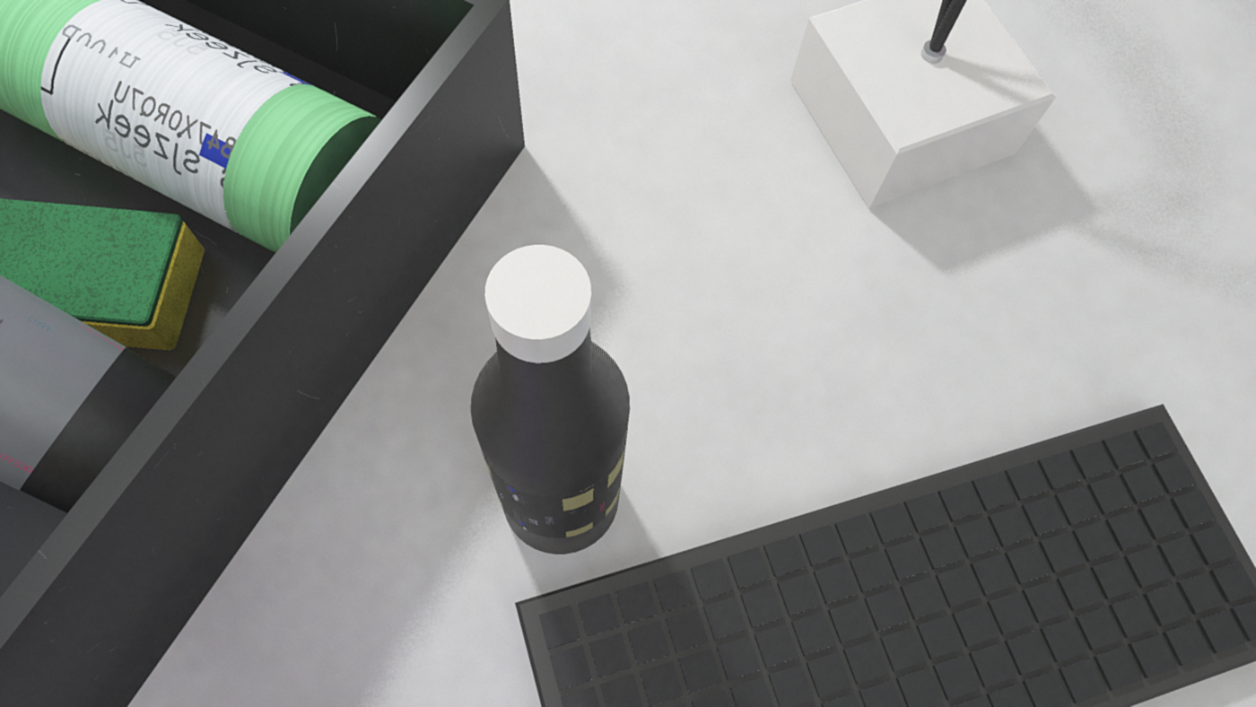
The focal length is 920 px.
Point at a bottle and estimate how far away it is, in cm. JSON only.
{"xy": [550, 404], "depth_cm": 30.1}
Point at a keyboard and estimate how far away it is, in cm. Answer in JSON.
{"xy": [931, 593], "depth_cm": 44.4}
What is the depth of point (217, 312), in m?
0.502
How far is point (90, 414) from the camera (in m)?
0.391
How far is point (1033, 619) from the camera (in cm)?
44.4
